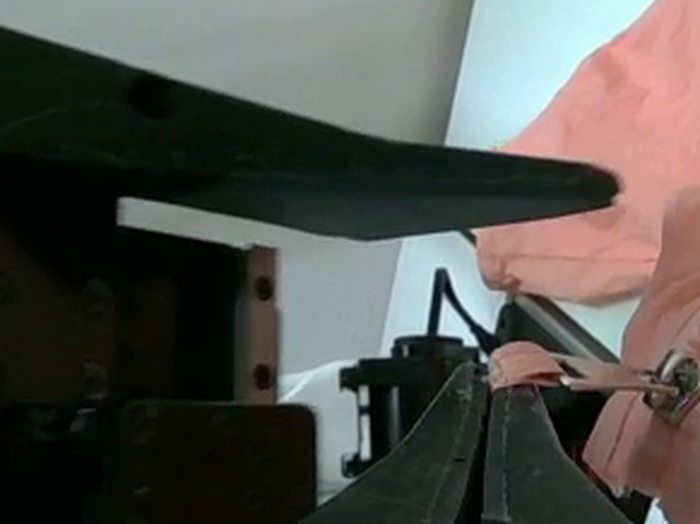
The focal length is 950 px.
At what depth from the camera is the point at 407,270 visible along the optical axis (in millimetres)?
848

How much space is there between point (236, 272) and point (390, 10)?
0.592 metres

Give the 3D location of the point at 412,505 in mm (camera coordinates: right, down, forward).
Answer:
(6, 23, 89)

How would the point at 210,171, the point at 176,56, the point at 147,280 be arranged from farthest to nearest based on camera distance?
1. the point at 176,56
2. the point at 147,280
3. the point at 210,171

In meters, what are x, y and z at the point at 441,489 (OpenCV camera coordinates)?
(0.009, 0.022, 0.093)

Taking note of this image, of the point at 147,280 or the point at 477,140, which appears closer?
the point at 147,280

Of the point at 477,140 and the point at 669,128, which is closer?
the point at 669,128

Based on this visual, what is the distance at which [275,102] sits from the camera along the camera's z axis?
0.776 m

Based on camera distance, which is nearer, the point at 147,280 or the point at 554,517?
the point at 554,517

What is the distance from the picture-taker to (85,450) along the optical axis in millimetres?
186

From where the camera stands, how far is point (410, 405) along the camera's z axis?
1.682ft

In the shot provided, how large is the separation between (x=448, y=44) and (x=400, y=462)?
28.71 inches

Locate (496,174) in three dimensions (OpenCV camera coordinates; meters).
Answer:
(0.026, -0.016, 0.167)

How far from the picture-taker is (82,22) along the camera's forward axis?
71.5 centimetres

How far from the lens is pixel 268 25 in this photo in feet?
2.464

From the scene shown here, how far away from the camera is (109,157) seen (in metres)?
0.165

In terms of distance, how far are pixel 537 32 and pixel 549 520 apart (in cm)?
62.1

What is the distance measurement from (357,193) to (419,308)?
2.129 ft

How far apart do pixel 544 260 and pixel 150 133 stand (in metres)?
0.471

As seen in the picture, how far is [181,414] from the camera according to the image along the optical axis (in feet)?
0.618

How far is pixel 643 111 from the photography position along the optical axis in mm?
527

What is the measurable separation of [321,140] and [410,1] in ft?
2.087

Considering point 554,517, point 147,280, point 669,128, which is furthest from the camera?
point 669,128
